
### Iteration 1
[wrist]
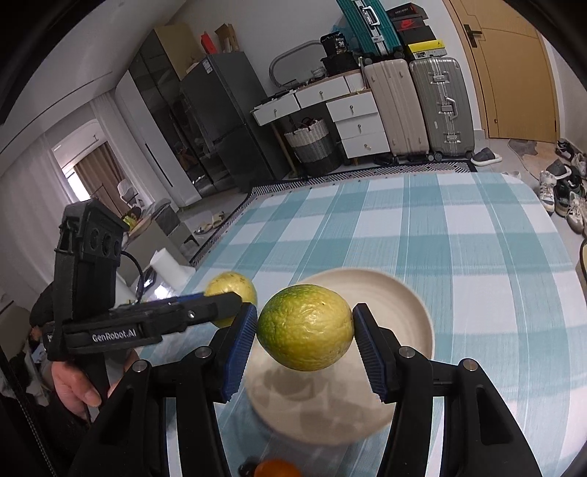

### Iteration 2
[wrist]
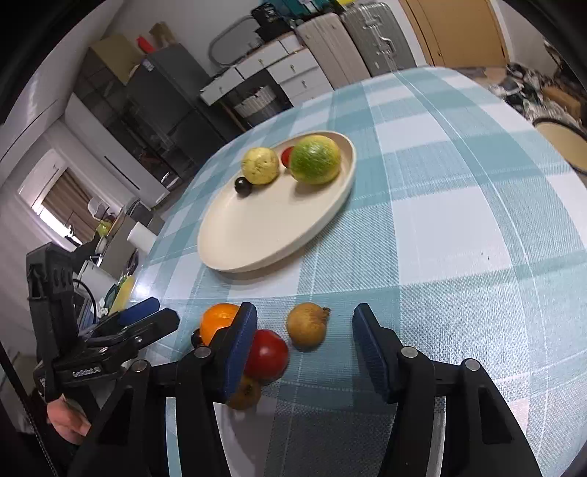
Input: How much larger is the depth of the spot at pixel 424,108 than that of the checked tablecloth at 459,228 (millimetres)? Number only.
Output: 94
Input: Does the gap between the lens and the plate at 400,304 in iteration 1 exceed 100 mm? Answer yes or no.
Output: Yes
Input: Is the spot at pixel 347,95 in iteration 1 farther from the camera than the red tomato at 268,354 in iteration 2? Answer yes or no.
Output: Yes
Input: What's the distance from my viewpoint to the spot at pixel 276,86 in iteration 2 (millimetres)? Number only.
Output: 1473
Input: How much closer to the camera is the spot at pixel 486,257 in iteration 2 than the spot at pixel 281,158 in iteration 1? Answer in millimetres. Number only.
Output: 1901
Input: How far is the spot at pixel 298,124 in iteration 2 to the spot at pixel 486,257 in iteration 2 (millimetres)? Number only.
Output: 392
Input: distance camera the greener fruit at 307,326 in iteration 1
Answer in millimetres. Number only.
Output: 98
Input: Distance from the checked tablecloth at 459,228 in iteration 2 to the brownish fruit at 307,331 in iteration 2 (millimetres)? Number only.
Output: 118
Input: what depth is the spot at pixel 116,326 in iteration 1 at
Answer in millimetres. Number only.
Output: 92
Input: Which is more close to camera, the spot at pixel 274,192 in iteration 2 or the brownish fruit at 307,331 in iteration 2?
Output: brownish fruit at 307,331 in iteration 2
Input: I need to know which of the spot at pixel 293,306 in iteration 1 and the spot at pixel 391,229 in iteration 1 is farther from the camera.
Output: spot at pixel 391,229 in iteration 1
